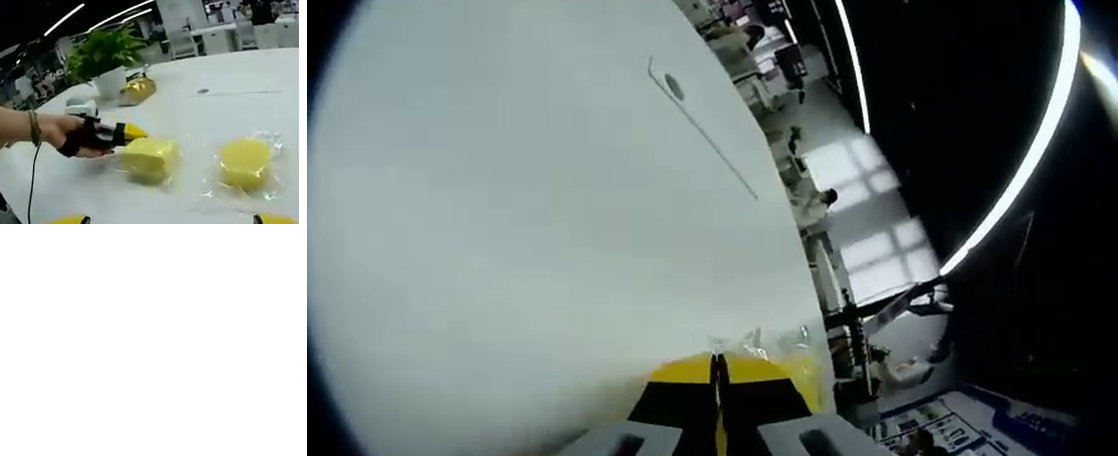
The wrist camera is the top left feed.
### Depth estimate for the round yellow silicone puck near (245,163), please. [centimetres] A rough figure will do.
About 25 centimetres from the camera.

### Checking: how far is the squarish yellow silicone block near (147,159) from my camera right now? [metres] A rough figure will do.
0.32 metres from the camera.

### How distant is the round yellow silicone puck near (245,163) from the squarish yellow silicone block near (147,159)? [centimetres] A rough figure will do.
Just about 16 centimetres.

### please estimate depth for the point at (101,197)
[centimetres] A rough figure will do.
That's 34 centimetres.

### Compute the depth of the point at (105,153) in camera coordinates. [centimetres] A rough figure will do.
Close to 41 centimetres.

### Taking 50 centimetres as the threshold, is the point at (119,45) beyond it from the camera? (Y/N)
Y

